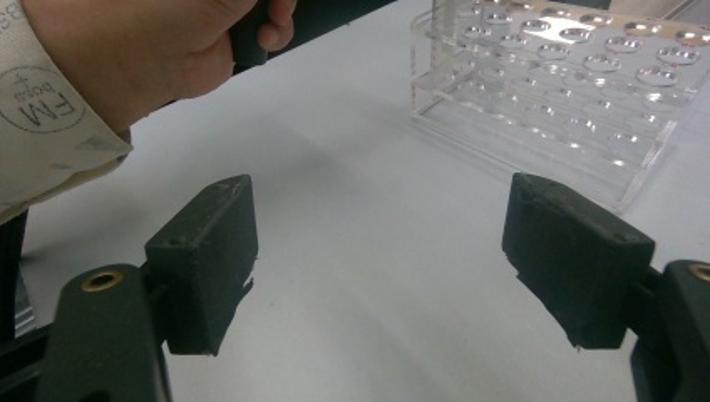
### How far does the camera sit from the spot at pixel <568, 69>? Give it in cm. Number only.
18.1

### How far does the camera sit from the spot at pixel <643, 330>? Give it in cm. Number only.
7.0

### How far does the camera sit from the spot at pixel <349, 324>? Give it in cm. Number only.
17.6

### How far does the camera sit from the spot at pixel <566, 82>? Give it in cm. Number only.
18.5

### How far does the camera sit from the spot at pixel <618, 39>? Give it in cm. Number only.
19.3

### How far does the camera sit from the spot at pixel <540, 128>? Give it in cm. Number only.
21.2

